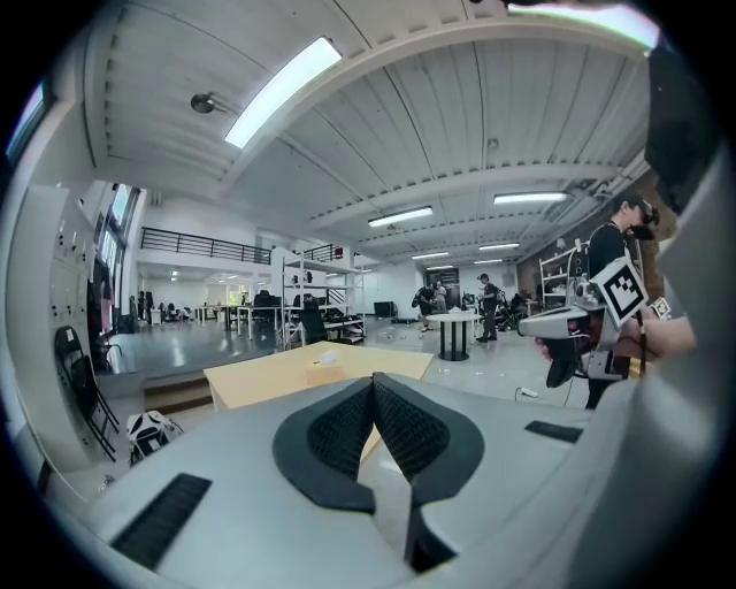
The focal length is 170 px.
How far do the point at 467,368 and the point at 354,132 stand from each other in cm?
337.2

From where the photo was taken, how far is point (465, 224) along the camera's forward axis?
369.9cm

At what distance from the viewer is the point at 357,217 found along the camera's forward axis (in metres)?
3.469

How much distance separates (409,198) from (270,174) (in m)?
2.038

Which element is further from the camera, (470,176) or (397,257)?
(397,257)

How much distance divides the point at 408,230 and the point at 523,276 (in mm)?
4688

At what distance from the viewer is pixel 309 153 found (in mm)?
1599

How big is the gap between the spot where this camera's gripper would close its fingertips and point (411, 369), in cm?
84.5

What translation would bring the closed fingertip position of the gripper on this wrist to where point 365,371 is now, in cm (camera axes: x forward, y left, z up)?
(76.6, 2.8, -35.8)

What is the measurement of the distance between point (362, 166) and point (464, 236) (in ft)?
12.771

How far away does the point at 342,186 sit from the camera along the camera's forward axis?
2.367 m

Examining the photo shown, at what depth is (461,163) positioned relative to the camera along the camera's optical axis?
1.807m

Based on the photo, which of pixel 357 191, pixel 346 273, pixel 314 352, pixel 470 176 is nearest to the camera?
pixel 314 352

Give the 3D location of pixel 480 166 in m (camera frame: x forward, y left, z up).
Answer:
(1.786, -1.496, 1.718)

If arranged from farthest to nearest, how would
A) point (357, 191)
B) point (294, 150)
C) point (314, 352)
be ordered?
point (357, 191) → point (294, 150) → point (314, 352)

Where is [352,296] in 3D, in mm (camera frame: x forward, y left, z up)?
(4582, 435, -68)

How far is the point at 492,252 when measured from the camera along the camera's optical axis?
5.125 m

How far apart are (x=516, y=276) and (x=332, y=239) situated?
629.2 cm

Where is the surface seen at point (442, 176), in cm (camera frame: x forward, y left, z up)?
(211.8, -105.7, 169.3)

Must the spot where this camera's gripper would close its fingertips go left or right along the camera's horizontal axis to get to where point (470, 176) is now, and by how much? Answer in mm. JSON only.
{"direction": "right", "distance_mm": 1418}

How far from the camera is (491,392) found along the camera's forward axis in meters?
1.582

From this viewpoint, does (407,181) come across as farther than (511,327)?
No

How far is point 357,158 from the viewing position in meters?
1.795

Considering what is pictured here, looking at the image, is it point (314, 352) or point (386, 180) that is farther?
point (386, 180)

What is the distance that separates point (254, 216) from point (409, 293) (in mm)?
4657

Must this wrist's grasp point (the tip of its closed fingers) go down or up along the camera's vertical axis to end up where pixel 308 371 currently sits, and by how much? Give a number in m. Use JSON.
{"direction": "down", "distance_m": 0.289}

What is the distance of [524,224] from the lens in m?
3.377
